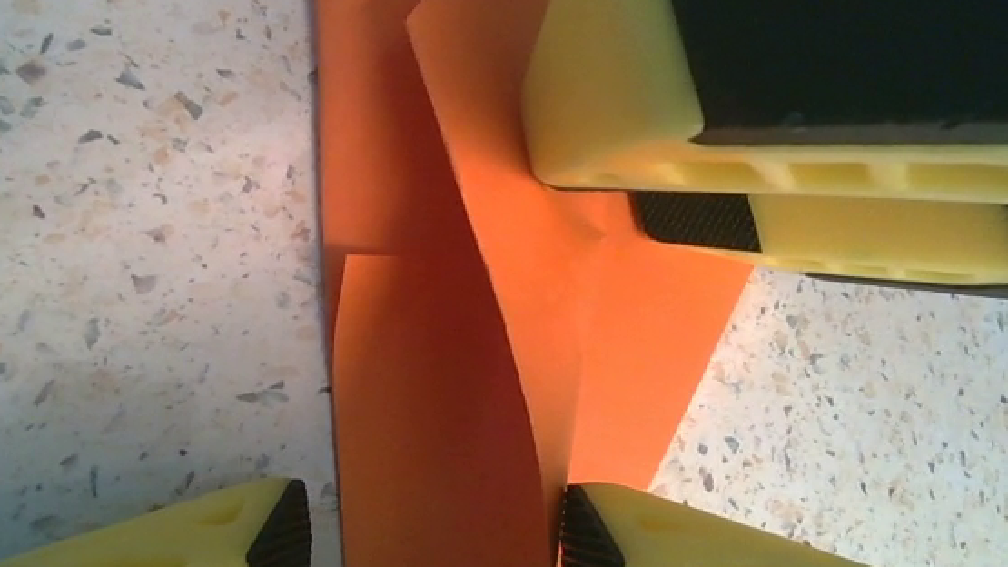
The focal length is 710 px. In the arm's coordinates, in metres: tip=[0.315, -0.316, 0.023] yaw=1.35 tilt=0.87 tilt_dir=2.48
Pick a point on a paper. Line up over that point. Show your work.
Paper: at (465, 368)
Spot straight below the gripper: (401, 510)
Gap right in the image: about 0.009 m
Gap up in the image: about 0.022 m
Image right, in the arm's axes = (cos(yaw), sin(yaw)) = (cos(1.35), sin(1.35)) = (0.219, 0.976)
Image up, in the arm's axes = (-sin(yaw), cos(yaw)) = (-0.976, 0.219)
Move = gap right * image right + gap up * image up = 0.009 * (0.219, 0.976) + 0.022 * (-0.976, 0.219) = (-0.020, 0.014) m
Target = tip + move = (0.315, -0.316) + (-0.020, 0.014) = (0.295, -0.302) m
Length of the move = sqrt((-0.020)^2 + 0.014^2) = 0.024 m
Lined up before moving (within 0.02 m)? 0.024 >= 0.02, so no
